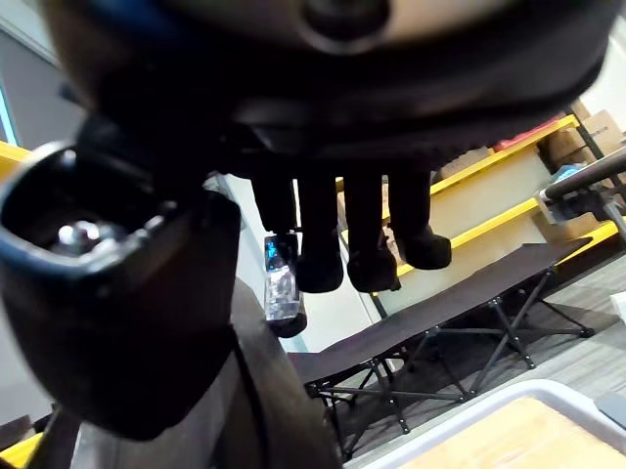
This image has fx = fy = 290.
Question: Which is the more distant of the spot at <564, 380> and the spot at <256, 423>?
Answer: spot at <564, 380>

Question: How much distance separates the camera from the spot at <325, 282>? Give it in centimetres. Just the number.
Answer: 9.9

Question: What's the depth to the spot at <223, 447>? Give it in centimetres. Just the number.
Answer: 6.4

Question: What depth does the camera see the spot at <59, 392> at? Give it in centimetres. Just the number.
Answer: 5.0

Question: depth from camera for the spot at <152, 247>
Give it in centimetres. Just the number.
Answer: 5.0

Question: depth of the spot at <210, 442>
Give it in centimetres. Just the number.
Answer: 6.4

